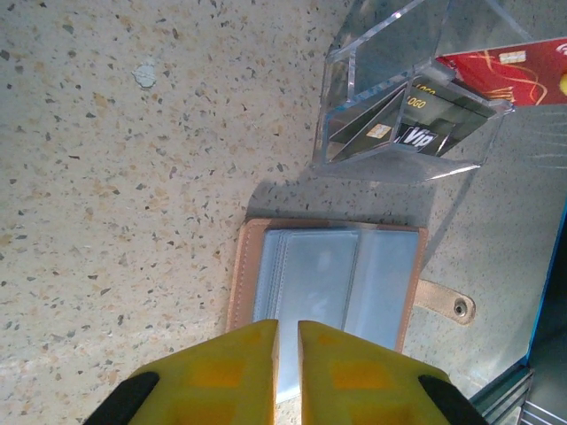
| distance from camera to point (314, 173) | 187 millimetres |
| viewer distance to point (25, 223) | 111 millimetres |
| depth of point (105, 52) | 116 millimetres |
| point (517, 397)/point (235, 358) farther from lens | point (517, 397) |
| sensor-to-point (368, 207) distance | 222 millimetres |
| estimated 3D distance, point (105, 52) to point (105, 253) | 71 millimetres |
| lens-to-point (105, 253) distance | 128 millimetres |
